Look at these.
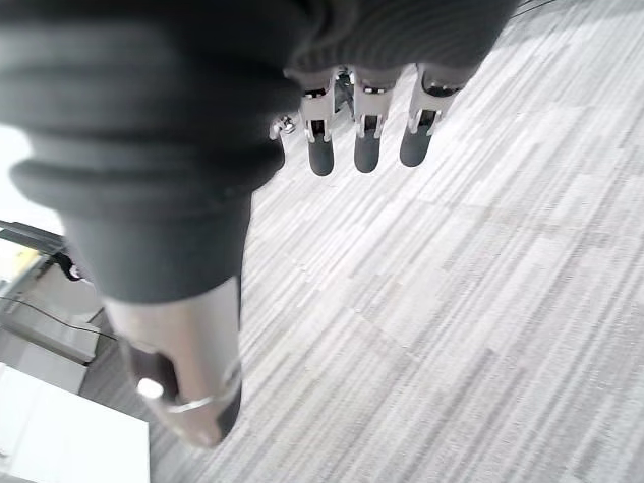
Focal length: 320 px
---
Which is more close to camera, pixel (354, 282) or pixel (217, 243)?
Pixel (217, 243).
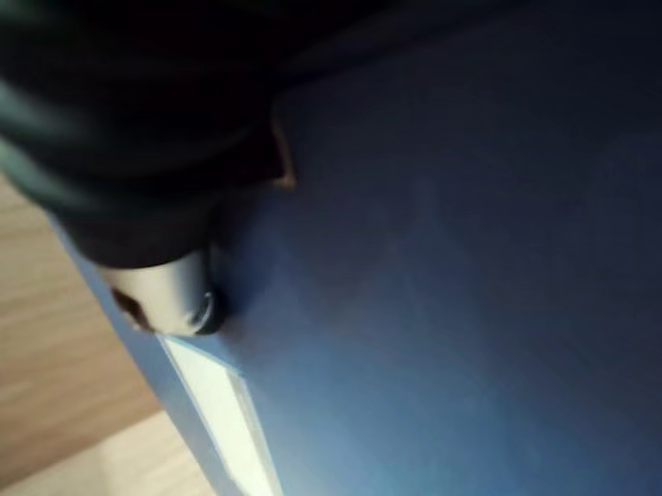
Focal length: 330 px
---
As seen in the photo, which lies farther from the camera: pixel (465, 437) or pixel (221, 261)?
Pixel (221, 261).
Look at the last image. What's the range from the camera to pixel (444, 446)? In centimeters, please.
Roughly 9.1cm.
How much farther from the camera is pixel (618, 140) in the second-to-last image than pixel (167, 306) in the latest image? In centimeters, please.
71.1cm.
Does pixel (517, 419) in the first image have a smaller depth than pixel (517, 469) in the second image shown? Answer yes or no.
No.
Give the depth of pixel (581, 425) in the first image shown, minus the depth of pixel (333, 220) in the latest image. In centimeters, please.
40.5cm.
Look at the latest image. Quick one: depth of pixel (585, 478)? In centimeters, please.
Roughly 7.0cm.
